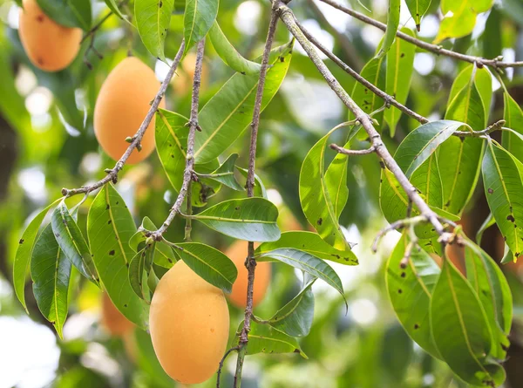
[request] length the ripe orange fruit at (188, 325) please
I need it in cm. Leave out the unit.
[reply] 6.8
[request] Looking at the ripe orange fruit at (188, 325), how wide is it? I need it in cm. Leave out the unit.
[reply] 4.4
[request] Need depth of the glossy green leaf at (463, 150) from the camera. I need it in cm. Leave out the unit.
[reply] 62.3
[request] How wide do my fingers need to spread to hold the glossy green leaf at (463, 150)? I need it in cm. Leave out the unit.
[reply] 2.7
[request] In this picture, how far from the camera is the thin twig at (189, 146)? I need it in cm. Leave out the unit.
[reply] 57.4
